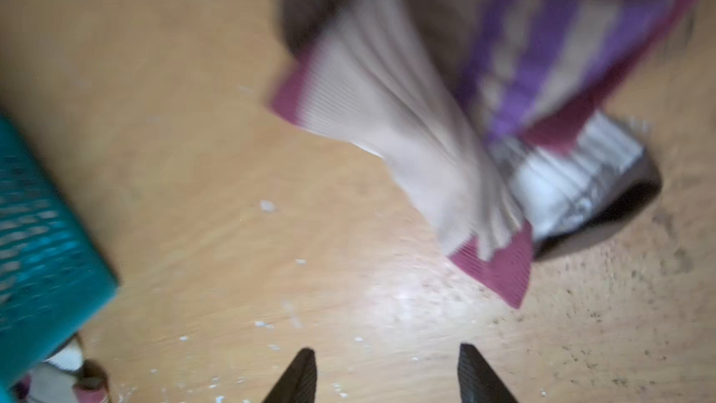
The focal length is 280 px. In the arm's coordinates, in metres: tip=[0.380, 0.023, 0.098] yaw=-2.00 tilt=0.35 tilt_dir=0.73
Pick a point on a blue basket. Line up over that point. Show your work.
Blue basket: at (42, 279)
Spot straight below the gripper: (426, 243)
Error right in the image ≈ -0.322 m
Error up in the image ≈ -0.064 m
Image right, in the arm's axes = (cos(yaw), sin(yaw)) = (cos(-2.00), sin(-2.00)) = (-0.416, -0.909)
Image up, in the arm's axes = (-sin(yaw), cos(yaw)) = (0.909, -0.416)
Move = error right * image right + error up * image up = -0.322 * (-0.416, -0.909) + (-0.064) * (0.909, -0.416) = (0.076, 0.319) m
Target = tip + move = (0.380, 0.023) + (0.076, 0.319) = (0.456, 0.342) m
Length of the move = sqrt(0.076^2 + 0.319^2) = 0.328 m
Already lined up (within 0.02 m)? 0.328 >= 0.02, so no
